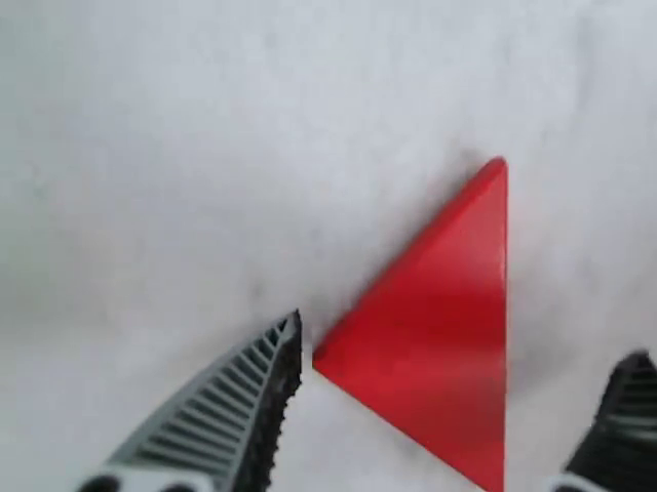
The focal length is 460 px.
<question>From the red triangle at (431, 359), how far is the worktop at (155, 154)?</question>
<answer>about 0.086 m</answer>
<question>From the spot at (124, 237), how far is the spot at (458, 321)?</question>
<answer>about 0.086 m</answer>
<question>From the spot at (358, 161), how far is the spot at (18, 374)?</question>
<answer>about 0.109 m</answer>
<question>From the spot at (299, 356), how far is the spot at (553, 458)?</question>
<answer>about 0.084 m</answer>
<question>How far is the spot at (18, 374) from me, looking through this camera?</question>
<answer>about 0.128 m</answer>
